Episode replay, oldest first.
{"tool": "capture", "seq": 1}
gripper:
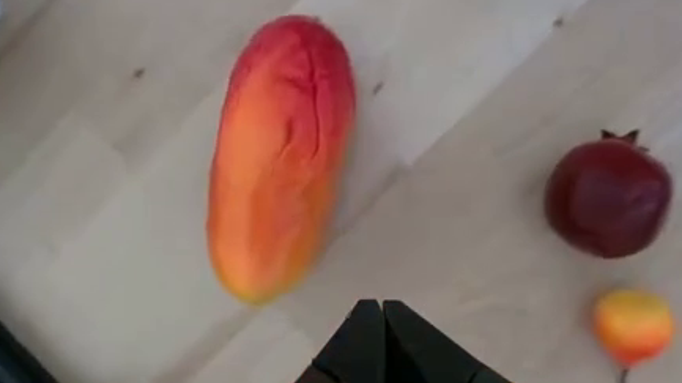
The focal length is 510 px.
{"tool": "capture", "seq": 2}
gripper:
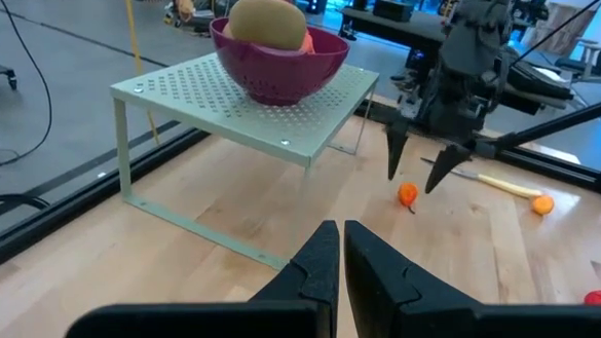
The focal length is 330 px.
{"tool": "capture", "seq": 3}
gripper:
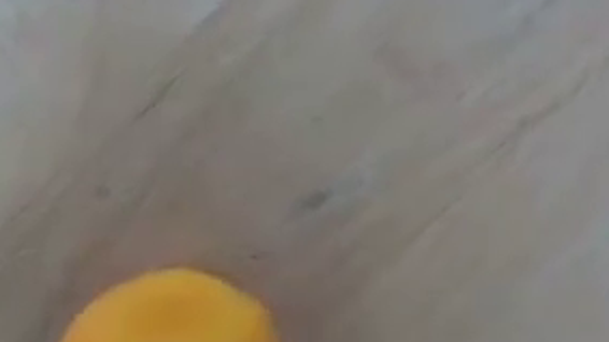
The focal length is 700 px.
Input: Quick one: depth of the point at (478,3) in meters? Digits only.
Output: 0.115
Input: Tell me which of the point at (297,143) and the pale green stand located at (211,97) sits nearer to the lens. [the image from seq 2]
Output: point at (297,143)
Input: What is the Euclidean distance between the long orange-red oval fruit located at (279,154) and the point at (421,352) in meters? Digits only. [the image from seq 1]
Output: 0.127
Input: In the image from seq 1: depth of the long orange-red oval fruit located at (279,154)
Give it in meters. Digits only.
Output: 0.194
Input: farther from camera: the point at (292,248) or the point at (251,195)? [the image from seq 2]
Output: point at (251,195)
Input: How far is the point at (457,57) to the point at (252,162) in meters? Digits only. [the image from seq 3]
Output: 0.035
